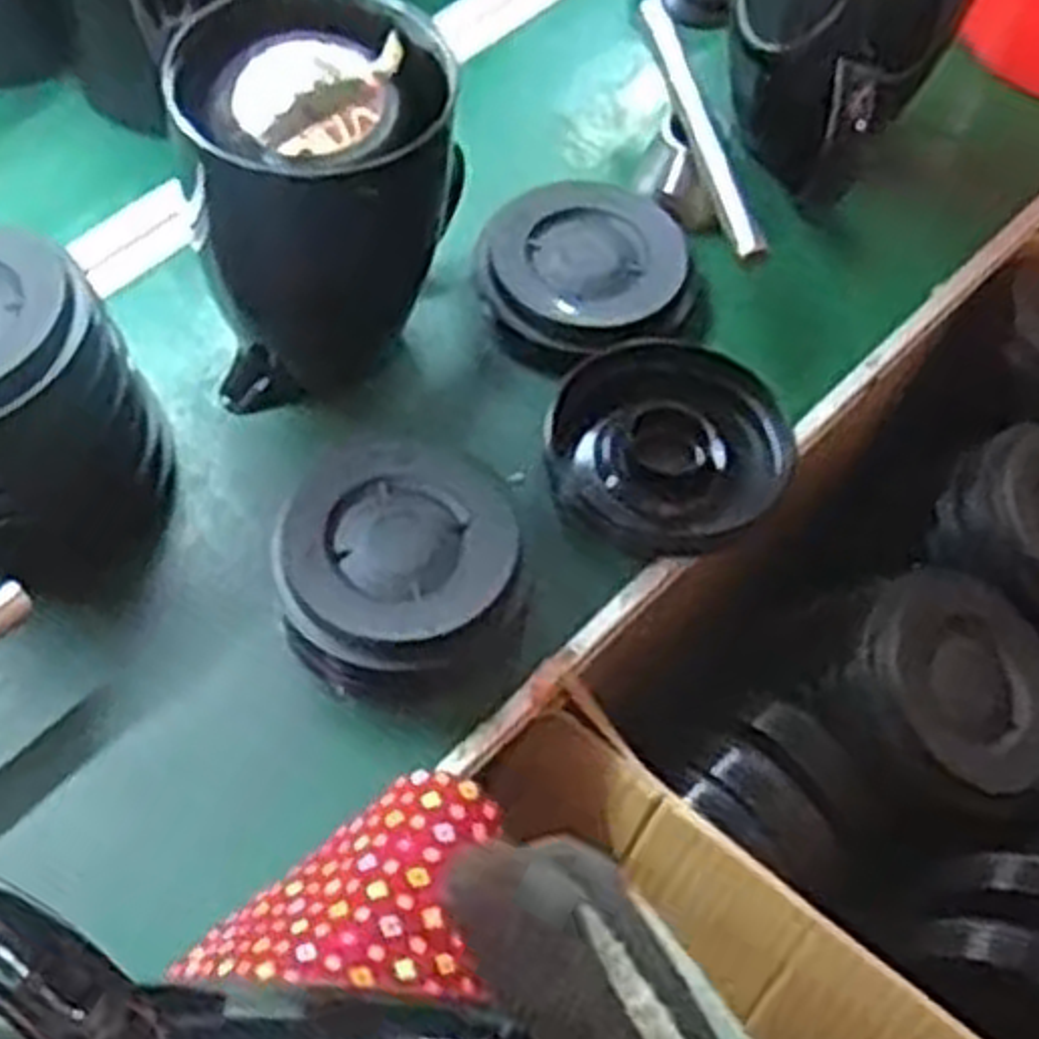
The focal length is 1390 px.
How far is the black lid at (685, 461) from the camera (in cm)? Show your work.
Opposite edges: (544, 450), (796, 450)
Physical span ≈ 13.0 cm
Apparent span = 796 - 544 = 252 px
Distance from the camera = focal length × physical span / apparent span = 1390 × 13.0 / 252 = 71.7 cm
